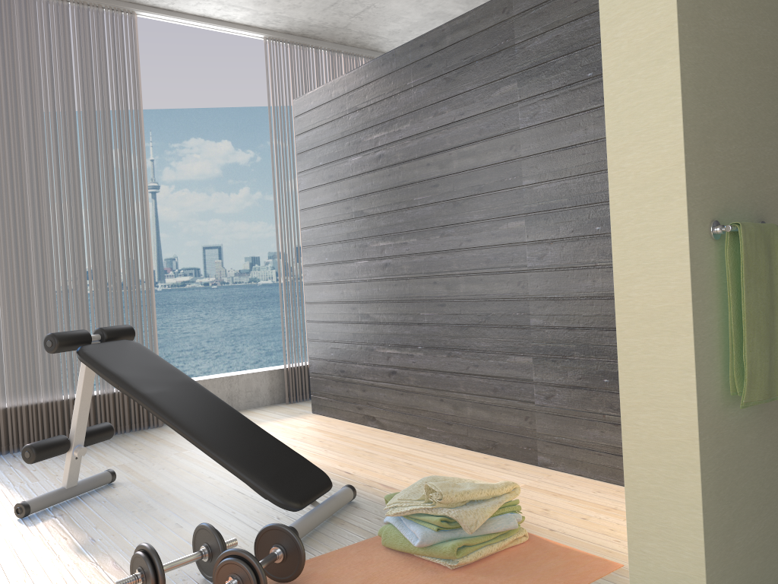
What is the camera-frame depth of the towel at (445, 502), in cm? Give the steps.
Opposite edges: (385, 514), (519, 491)
Real size parallel to the image plane ≈ 45.4 cm
Size in the image = √((519 − 385)² + (514 − 491)²) = 136 px
Focal length ≈ 670 px
Depth = focal length × real size ÷ size in the image = 670 × 45.4 ÷ 136 = 223.7 cm
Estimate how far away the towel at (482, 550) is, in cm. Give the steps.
Opposite edges: (427, 560), (527, 532)
Real size parallel to the image plane ≈ 34.8 cm
Size in the image = √((527 − 427)² + (560 − 532)²) = 104 px
Depth = focal length × real size ÷ size in the image = 670 × 34.8 ÷ 104 = 224.2 cm
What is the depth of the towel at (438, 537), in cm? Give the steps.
Opposite edges: (385, 523), (522, 520)
Real size parallel to the image plane ≈ 46.0 cm
Size in the image = √((522 − 385)² + (523 − 520)²) = 137 px
Depth = focal length × real size ÷ size in the image = 670 × 46.0 ÷ 137 = 225.0 cm
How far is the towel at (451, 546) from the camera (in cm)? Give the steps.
Opposite edges: (380, 528), (518, 533)
Real size parallel to the image plane ≈ 45.8 cm
Size in the image = √((518 − 380)² + (533 − 528)²) = 138 px
Depth = focal length × real size ÷ size in the image = 670 × 45.8 ÷ 138 = 222.4 cm
